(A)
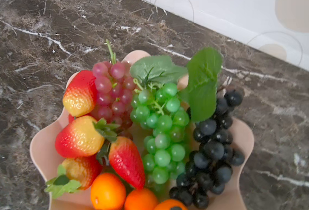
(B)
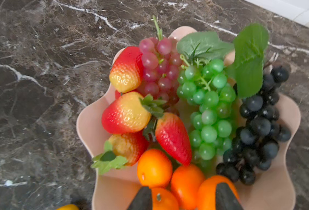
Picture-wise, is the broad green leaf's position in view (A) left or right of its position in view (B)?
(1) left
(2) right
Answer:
1
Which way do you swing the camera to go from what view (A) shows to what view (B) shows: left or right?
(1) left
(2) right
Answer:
1
